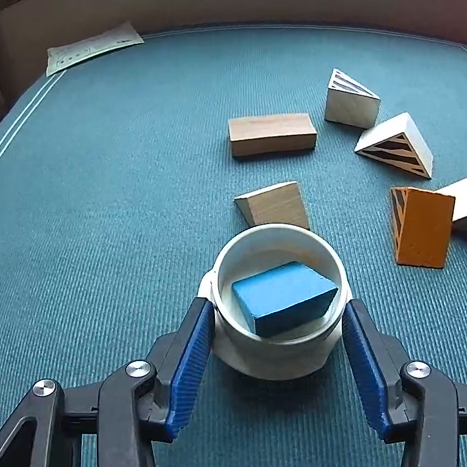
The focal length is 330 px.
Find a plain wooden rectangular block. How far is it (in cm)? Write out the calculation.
Location: (273, 134)
Edge pixels: (229, 139), (315, 130)
Size in pixels = sqrt((315 - 229)^2 + (139 - 130)^2) = 86 px
Actual size ≈ 6.0 cm
Distance = focal length * actual size / size in pixels = 330 * 6.0 / 86 = 23.0 cm
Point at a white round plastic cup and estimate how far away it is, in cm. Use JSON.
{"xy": [276, 355], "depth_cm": 10.8}
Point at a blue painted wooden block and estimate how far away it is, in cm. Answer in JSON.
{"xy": [284, 296], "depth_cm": 11.0}
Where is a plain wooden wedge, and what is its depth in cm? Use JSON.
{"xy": [273, 205], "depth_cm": 17.3}
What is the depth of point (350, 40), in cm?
40.0
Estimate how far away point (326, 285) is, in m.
0.11
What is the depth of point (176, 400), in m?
0.07
